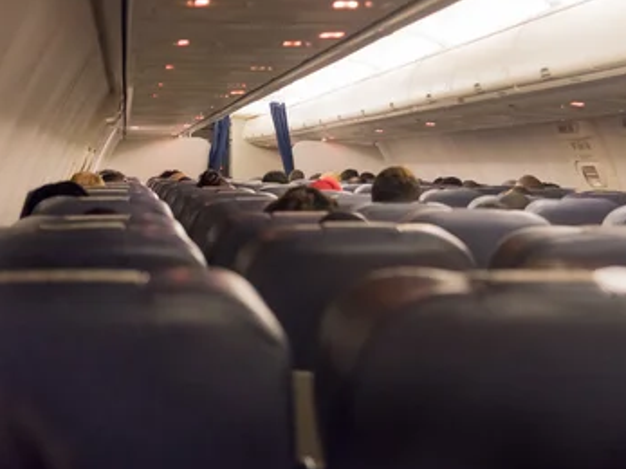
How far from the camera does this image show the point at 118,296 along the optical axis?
72.7 inches

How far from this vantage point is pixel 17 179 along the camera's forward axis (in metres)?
13.5

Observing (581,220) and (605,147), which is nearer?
(581,220)

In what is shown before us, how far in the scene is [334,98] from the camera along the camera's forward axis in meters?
24.3

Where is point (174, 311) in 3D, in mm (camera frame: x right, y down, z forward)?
(-225, 125, 1829)

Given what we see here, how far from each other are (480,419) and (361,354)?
233 mm

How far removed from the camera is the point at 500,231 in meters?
5.14

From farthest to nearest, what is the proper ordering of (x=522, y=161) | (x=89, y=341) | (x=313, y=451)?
(x=522, y=161) > (x=313, y=451) > (x=89, y=341)

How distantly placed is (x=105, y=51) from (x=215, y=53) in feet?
4.20

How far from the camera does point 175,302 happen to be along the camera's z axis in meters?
1.84

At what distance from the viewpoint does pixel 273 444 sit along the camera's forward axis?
188cm

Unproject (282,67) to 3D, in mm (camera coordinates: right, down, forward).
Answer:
(-391, -2146, 14383)

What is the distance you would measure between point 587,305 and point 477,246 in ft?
10.6

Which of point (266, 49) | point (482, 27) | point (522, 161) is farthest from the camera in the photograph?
point (522, 161)

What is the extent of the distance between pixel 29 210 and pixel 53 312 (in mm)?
6210

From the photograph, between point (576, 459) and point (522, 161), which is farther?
point (522, 161)

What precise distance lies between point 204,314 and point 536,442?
618mm

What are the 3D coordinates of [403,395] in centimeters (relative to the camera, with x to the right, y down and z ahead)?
(16, 28, 191)

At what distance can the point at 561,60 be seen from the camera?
11.5 meters

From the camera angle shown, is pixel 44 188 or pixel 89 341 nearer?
pixel 89 341

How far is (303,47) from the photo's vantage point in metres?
12.0

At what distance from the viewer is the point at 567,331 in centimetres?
191

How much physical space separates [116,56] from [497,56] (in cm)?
461
